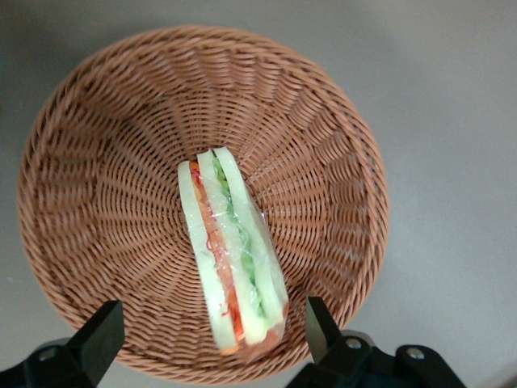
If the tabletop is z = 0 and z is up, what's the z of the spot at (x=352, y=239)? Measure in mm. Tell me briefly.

The spot at (x=352, y=239) is 41 millimeters above the tabletop.

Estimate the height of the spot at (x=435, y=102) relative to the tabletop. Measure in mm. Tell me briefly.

Relative to the tabletop, the height of the spot at (x=435, y=102) is 0 millimeters.

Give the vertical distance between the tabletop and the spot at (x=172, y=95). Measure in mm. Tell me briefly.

Relative to the tabletop, the height of the spot at (x=172, y=95) is 17 millimeters.

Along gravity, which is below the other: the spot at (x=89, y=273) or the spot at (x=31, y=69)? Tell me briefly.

Of the spot at (x=89, y=273) and the spot at (x=31, y=69), the spot at (x=31, y=69) is lower.

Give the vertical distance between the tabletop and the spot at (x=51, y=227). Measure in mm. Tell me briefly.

Measured up from the tabletop, the spot at (x=51, y=227) is at 46 millimeters.

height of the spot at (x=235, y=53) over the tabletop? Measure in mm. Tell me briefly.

Relative to the tabletop, the height of the spot at (x=235, y=53) is 54 millimeters.

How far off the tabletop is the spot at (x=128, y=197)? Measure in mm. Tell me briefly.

Relative to the tabletop, the height of the spot at (x=128, y=197) is 15 millimeters.

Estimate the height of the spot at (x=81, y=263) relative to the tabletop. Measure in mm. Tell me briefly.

Measured up from the tabletop, the spot at (x=81, y=263) is at 34 millimeters.

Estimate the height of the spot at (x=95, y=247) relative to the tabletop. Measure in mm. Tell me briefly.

Relative to the tabletop, the height of the spot at (x=95, y=247) is 18 millimeters.

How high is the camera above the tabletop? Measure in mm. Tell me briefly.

The camera is 295 millimeters above the tabletop.

